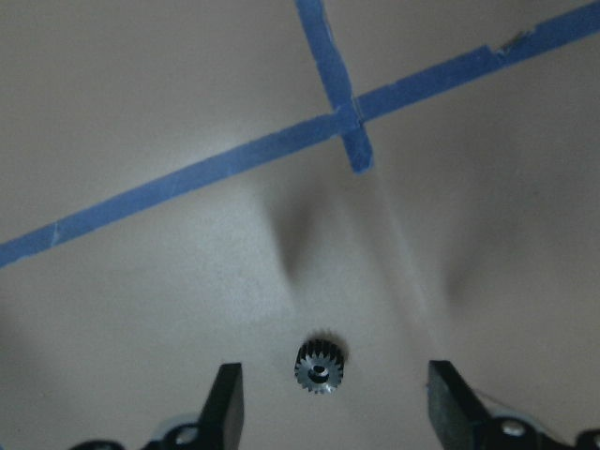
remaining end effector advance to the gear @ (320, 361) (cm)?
~3.0 centimeters
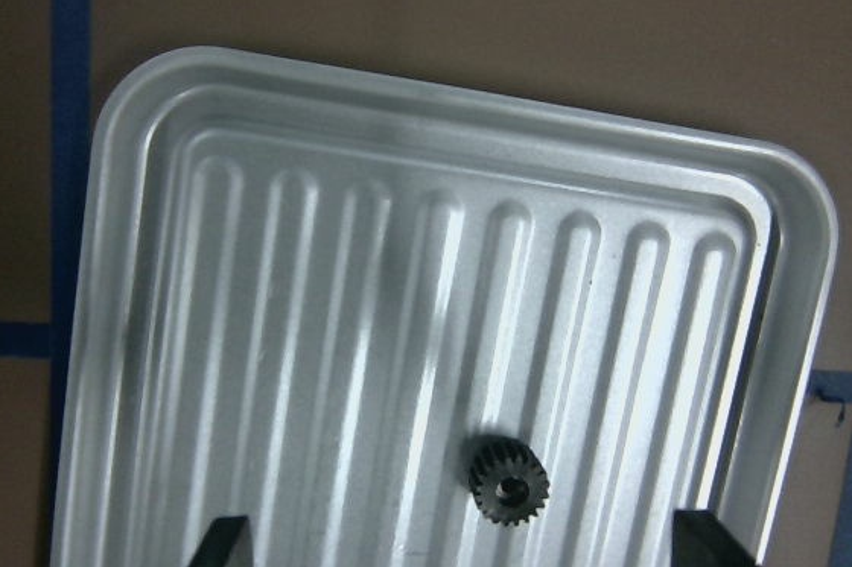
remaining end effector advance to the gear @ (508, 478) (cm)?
~3.8 centimeters
